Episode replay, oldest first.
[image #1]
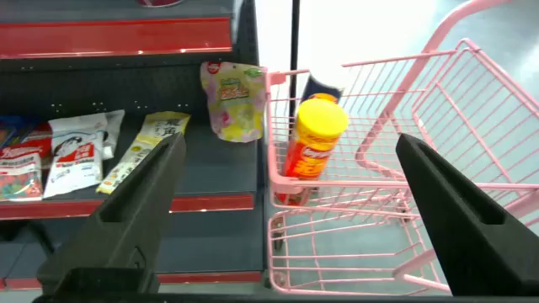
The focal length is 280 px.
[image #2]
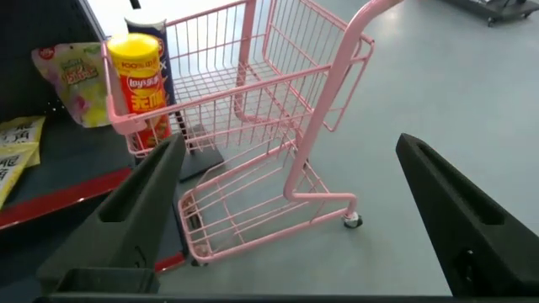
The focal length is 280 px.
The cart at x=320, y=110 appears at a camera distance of 54.2 cm.
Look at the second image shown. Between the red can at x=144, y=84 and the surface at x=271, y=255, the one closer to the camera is the red can at x=144, y=84.
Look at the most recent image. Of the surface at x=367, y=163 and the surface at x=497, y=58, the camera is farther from the surface at x=497, y=58.
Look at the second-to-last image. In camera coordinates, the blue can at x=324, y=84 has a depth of 44.0 cm.
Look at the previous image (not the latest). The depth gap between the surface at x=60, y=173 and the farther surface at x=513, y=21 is 174.7 cm.
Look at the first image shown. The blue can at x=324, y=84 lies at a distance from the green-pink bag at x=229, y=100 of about 31.8 cm.
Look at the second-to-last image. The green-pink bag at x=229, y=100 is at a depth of 69.6 cm.
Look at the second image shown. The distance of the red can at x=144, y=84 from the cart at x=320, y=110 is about 31.5 cm.
